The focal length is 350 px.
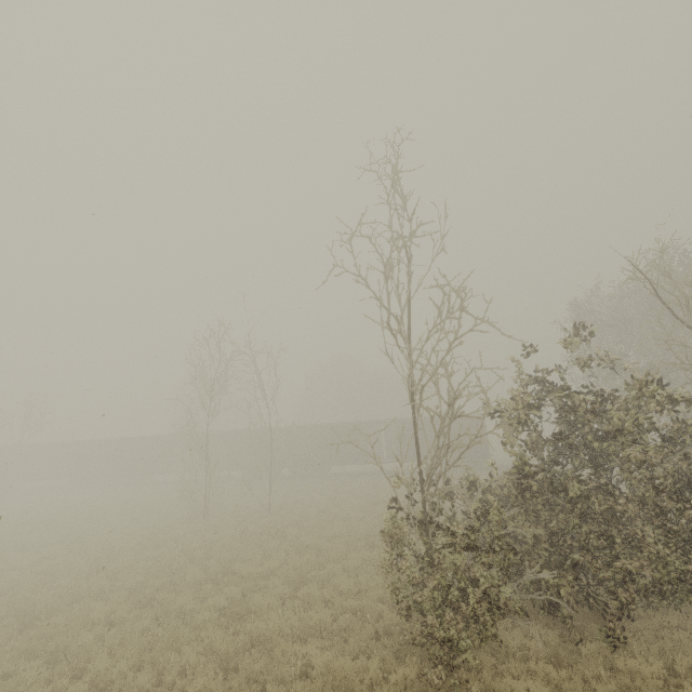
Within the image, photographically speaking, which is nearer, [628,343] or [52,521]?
[628,343]

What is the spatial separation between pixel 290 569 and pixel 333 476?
20.8 metres

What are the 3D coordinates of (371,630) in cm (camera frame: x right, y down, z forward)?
(61, 687, 834)

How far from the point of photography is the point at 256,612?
10.0 meters

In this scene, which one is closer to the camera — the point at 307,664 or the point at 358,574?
the point at 307,664

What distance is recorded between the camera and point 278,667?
7449 millimetres

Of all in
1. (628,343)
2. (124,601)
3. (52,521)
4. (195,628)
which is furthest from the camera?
(52,521)

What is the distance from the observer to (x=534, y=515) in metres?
8.69

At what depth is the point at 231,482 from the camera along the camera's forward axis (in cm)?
3362

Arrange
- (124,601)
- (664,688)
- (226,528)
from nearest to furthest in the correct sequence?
1. (664,688)
2. (124,601)
3. (226,528)

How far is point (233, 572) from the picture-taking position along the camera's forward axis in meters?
13.6

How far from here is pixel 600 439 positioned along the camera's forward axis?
7.29 m

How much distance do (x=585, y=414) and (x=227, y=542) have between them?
1546cm

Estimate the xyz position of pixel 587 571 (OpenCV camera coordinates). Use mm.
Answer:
(5697, 5314, 8156)

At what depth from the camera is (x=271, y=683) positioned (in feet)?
23.8

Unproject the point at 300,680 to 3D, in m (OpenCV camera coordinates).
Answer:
(-1.00, 7.30, 7.55)

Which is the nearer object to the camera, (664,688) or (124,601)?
(664,688)

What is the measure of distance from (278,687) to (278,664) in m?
0.39

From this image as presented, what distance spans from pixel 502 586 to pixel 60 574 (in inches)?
647

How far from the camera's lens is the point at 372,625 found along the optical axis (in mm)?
8898

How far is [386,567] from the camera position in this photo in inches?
290
